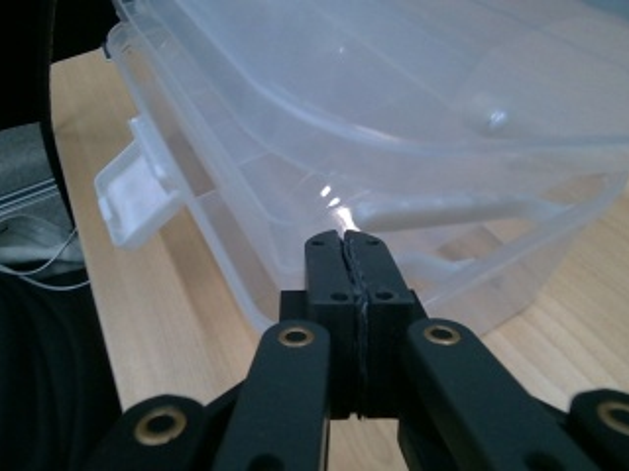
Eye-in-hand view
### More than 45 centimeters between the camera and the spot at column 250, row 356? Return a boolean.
false

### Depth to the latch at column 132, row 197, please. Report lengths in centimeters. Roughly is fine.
approximately 26 centimeters

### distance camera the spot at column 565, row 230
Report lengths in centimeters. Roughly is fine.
approximately 18 centimeters

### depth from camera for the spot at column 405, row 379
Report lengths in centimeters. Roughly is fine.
approximately 7 centimeters

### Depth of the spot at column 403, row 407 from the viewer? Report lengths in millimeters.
approximately 75 millimeters

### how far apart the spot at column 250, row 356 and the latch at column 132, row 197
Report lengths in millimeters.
approximately 119 millimeters

